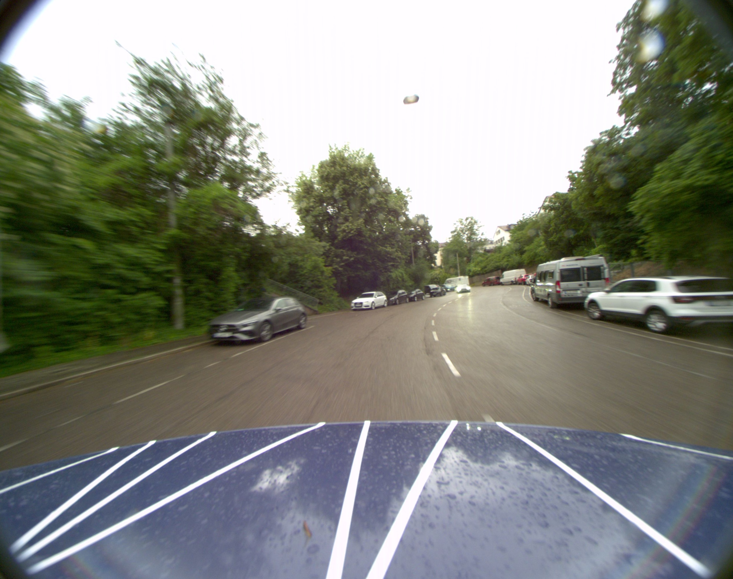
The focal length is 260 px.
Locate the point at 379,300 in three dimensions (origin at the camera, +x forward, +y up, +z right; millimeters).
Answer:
(21445, -692, 970)

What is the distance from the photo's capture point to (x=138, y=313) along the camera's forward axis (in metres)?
8.56

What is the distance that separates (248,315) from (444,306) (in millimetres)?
14172

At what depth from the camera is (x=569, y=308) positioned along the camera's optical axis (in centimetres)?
1391

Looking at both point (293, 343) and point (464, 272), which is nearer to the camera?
point (293, 343)

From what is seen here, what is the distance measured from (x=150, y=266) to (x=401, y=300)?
66.2ft

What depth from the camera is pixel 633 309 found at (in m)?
7.82

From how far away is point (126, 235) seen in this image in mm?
8937

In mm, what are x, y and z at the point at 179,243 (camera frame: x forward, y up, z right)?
(10376, 1980, -7582)

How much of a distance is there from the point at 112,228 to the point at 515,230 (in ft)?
262

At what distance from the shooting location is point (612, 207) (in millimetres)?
12617

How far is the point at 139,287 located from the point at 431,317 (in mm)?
11975

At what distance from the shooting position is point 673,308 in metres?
6.68

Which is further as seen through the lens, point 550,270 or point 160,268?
point 550,270

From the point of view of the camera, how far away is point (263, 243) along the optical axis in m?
12.7

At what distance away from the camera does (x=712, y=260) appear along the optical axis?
8184 millimetres

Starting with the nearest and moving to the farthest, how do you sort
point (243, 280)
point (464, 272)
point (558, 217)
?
1. point (243, 280)
2. point (558, 217)
3. point (464, 272)

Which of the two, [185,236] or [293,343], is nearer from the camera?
[293,343]

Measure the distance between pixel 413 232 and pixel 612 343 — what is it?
37.1 m

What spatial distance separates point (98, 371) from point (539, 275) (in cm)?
1984

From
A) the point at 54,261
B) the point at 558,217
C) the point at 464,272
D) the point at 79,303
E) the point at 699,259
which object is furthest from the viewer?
the point at 464,272

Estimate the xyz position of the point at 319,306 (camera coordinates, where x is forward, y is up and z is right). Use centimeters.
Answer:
(2086, -116, -391)

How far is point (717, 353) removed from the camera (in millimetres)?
5641
